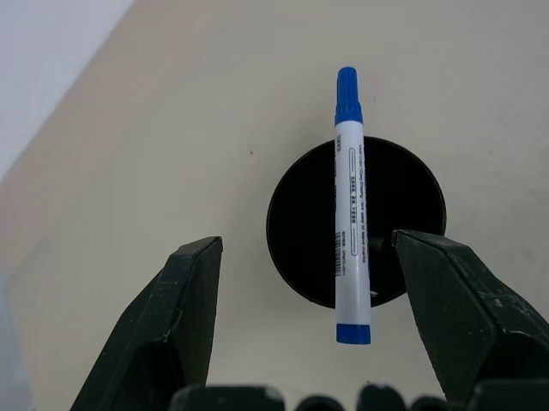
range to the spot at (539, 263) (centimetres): 20.8
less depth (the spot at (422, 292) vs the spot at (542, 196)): spot at (422, 292)
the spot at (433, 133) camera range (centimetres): 25.8
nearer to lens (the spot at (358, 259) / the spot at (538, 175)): spot at (358, 259)
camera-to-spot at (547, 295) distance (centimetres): 20.3
